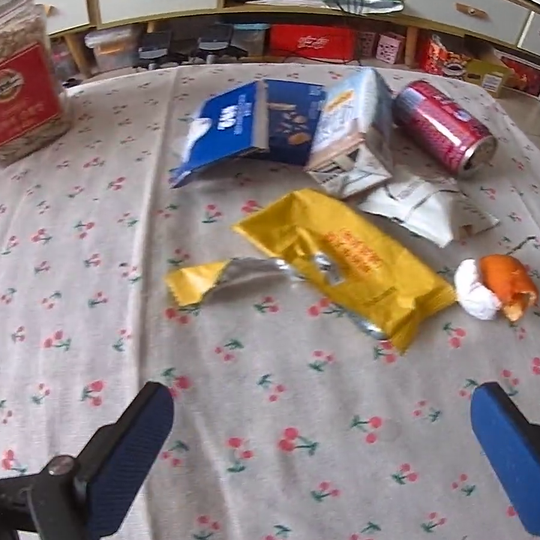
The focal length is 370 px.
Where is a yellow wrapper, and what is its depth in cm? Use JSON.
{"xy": [357, 266], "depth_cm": 21.2}
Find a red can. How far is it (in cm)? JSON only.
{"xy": [431, 116], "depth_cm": 26.3}
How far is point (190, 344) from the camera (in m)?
0.182
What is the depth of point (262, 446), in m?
0.161
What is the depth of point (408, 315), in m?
0.192
